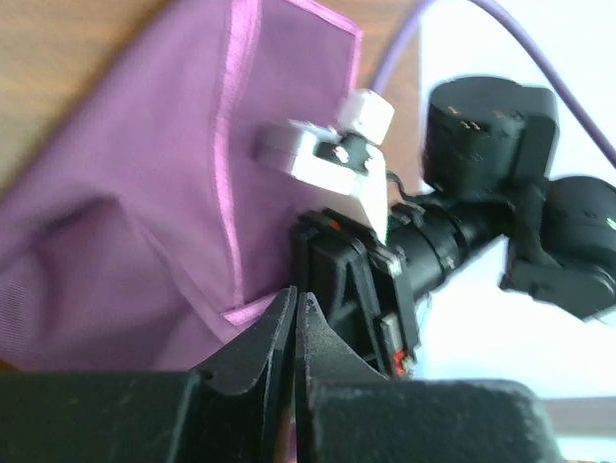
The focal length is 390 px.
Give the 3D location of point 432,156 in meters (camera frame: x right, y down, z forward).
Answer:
(0.073, -0.044, 0.226)

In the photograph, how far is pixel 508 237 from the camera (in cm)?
25.6

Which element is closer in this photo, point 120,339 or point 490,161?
point 120,339

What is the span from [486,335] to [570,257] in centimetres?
60.1

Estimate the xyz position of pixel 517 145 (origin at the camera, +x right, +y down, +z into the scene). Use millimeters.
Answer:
(114, -47, 207)

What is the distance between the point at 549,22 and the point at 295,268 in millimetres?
532

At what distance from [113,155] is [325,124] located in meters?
0.184

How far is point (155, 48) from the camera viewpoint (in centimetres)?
15.4

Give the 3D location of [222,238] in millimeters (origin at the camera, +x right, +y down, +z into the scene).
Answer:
(-44, 4, 200)

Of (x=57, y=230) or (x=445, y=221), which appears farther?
(x=445, y=221)

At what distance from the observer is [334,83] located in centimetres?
30.5

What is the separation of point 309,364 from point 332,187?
12.6 cm

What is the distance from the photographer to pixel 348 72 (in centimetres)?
32.8

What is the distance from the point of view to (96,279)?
136 mm

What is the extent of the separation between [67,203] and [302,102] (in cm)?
17.1

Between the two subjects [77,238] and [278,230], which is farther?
[278,230]

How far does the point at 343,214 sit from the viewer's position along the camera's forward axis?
22.6 centimetres

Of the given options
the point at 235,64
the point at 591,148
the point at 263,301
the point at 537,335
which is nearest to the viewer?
the point at 235,64

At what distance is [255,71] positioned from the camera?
21.3 cm

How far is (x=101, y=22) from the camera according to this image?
134 millimetres

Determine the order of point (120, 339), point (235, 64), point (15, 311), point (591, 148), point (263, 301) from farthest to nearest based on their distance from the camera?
point (591, 148), point (263, 301), point (235, 64), point (120, 339), point (15, 311)

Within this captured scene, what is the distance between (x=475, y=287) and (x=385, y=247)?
59.6 centimetres

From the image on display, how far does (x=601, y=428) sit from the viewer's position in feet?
1.196
